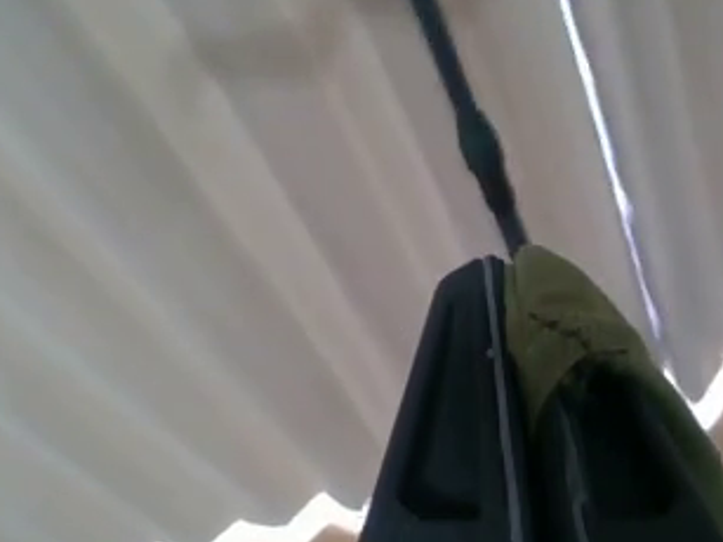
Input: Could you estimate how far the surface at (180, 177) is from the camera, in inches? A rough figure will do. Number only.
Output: 37
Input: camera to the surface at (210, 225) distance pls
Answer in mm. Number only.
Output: 985
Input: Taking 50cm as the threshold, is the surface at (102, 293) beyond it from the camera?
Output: yes
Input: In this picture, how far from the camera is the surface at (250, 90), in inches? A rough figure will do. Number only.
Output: 34
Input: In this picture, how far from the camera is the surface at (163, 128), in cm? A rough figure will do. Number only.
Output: 91
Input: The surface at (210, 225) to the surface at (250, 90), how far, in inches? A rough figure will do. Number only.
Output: 7
